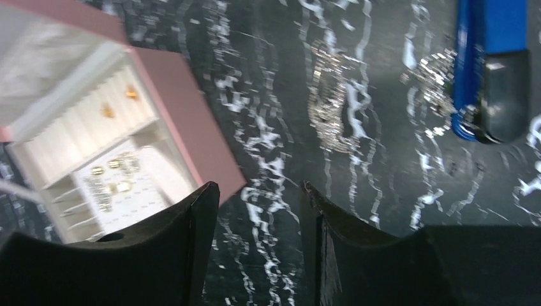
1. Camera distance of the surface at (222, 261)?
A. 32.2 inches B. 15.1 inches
B.
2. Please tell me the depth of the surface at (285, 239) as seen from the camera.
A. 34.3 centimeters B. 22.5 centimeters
A.
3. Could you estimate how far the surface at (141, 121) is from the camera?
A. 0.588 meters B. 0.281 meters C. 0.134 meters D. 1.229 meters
B.
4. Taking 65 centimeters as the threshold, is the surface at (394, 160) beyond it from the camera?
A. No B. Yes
A.
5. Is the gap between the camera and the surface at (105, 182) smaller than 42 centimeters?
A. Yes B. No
A.
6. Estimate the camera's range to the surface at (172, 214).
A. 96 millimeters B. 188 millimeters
A.
